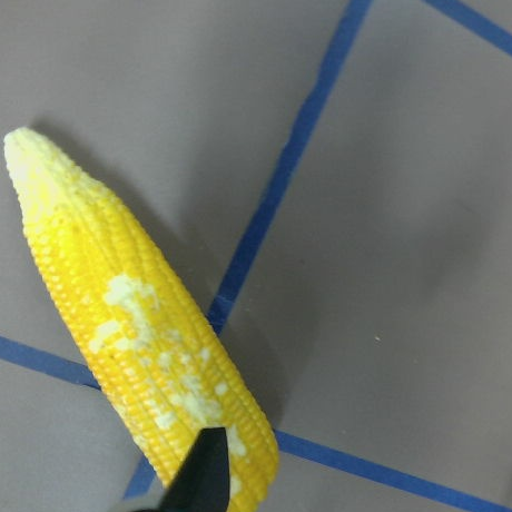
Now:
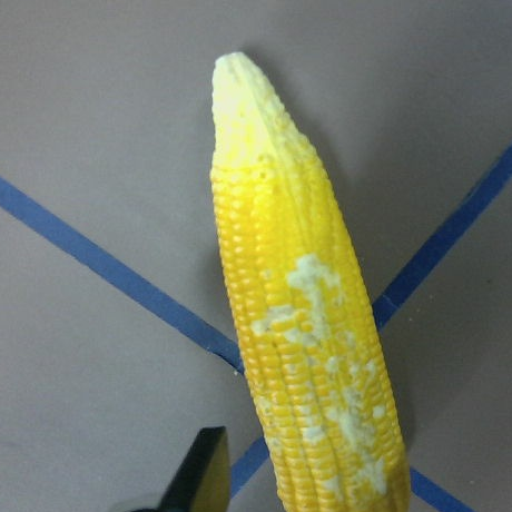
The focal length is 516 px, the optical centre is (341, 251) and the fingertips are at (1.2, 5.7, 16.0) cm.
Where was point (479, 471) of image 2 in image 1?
[346, 420]
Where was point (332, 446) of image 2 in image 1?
[185, 427]
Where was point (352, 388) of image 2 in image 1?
[188, 374]
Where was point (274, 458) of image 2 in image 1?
[145, 453]
